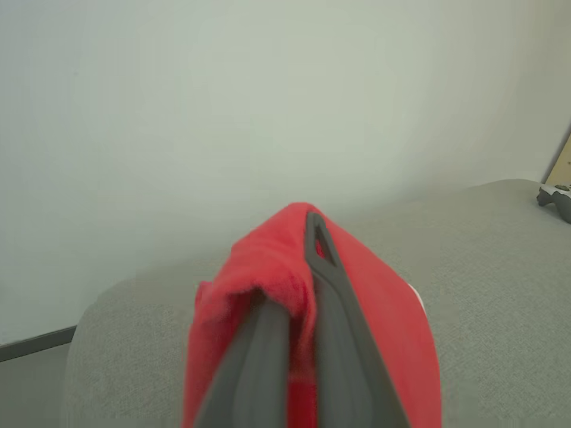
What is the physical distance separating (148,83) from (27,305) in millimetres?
530

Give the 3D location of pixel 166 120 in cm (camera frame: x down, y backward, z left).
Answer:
(-16.4, -53.7, 20.8)

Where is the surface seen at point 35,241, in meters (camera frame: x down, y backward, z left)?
(0.051, -0.555, 0.472)

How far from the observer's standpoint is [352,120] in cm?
66.9

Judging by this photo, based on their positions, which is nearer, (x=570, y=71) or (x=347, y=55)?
(x=347, y=55)

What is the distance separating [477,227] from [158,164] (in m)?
0.593

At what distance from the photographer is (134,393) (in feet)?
0.894

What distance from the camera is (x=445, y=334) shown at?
328mm

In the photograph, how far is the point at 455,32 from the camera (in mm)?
656

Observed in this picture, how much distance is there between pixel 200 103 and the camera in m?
0.542

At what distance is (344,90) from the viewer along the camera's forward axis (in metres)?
0.628

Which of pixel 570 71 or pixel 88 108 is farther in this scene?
pixel 570 71

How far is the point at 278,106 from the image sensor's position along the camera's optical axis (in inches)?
23.38

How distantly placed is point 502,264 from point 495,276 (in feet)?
0.130

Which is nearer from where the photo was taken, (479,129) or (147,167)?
(147,167)

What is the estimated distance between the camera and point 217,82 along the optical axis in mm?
535

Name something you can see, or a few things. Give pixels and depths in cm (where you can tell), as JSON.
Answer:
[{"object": "red jersey", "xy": [383, 333]}, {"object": "game controller", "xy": [570, 201], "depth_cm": 53.6}]

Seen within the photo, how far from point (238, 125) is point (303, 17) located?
21.5 centimetres
